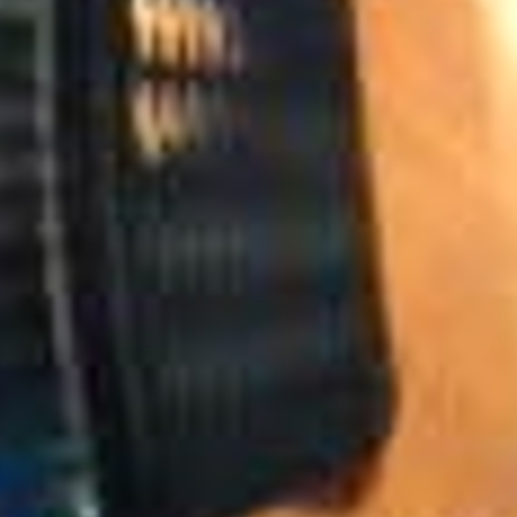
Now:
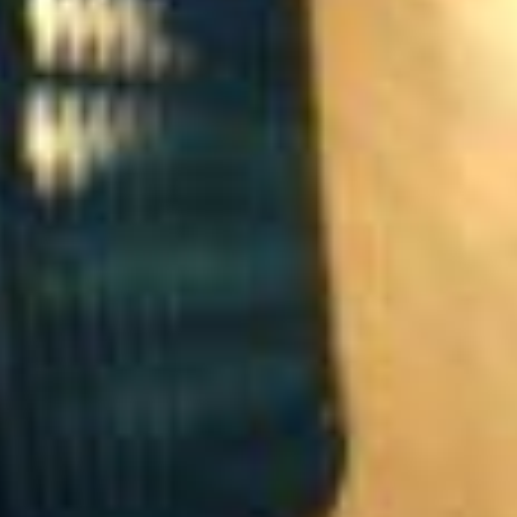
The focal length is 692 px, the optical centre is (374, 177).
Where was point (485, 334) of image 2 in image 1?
out of view
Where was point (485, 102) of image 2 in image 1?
out of view
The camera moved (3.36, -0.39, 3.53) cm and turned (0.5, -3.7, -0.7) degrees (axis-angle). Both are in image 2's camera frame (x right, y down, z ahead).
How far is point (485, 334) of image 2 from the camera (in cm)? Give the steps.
Match in image 1: out of view, so can't triangulate
Depth by eye ≈ 19.7 cm
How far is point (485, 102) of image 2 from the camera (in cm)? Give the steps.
Match in image 1: out of view, so can't triangulate
Depth by eye ≈ 19.8 cm
